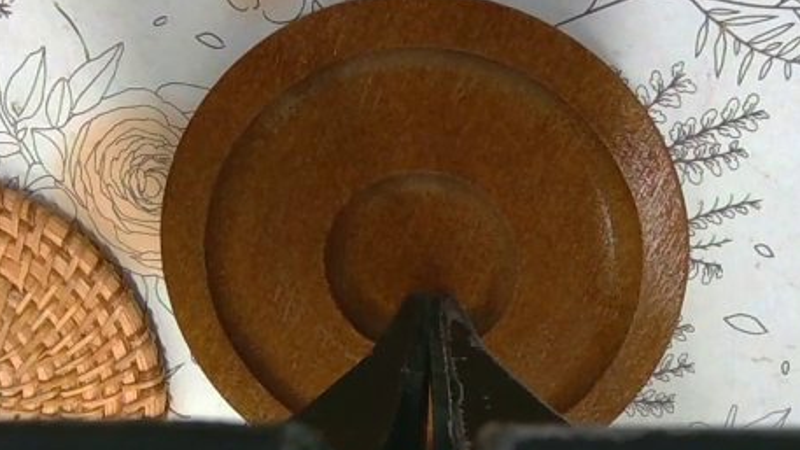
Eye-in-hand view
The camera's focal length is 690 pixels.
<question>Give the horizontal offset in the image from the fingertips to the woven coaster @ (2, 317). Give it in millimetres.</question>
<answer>99 mm to the left, roughly.</answer>
